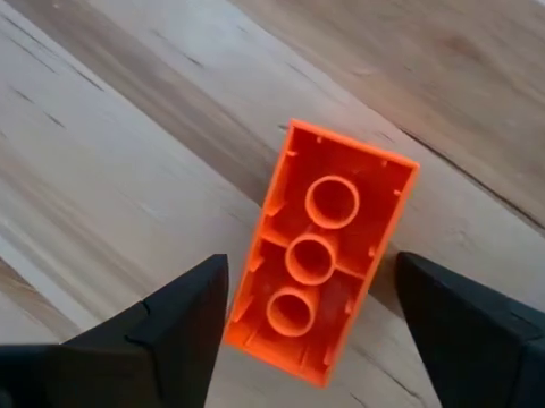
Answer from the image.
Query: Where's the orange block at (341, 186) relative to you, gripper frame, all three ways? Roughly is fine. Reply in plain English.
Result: The move that takes the tool tip to the orange block, in its own frame, is 0 cm to the right, 3 cm up and 1 cm back.
